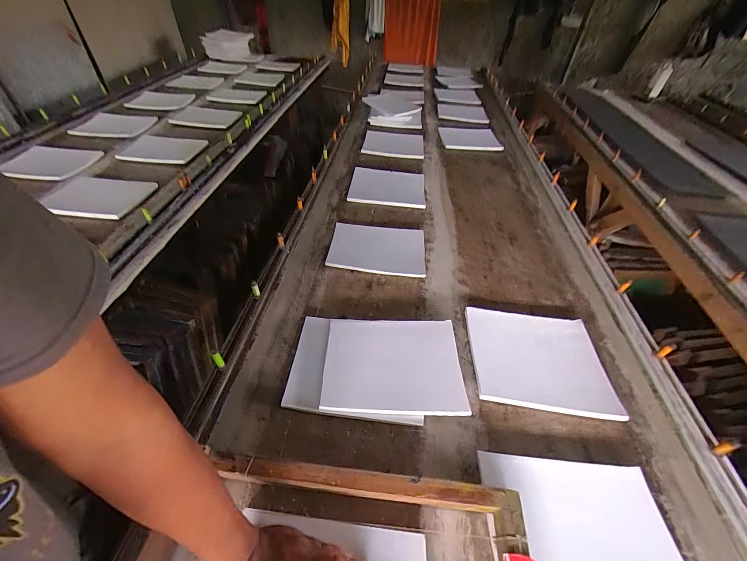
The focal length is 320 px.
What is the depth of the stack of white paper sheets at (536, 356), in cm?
69.6
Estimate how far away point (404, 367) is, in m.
0.652
